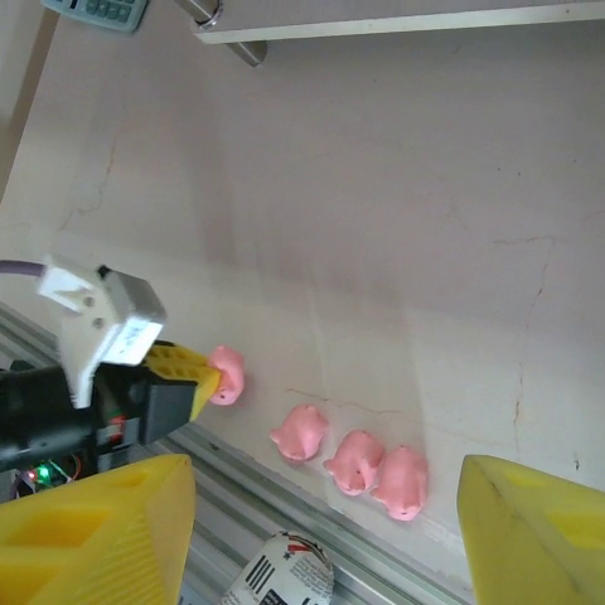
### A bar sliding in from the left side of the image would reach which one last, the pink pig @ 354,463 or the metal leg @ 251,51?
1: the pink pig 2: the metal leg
1

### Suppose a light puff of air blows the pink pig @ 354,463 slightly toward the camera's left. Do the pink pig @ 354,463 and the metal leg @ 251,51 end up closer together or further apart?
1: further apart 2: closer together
2

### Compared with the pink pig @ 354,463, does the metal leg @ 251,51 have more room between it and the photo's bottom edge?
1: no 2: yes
2

